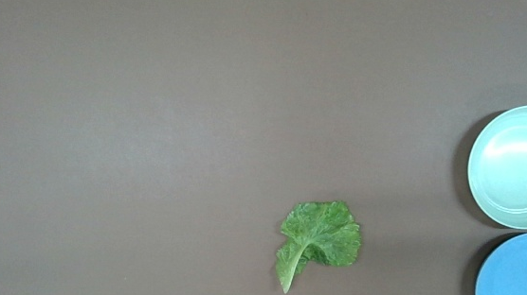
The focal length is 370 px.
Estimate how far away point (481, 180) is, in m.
0.602
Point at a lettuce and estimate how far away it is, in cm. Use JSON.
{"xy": [320, 229], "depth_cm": 60.4}
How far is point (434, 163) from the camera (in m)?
0.610
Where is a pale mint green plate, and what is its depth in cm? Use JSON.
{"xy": [523, 165], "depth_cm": 60.5}
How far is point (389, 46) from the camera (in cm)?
59.2
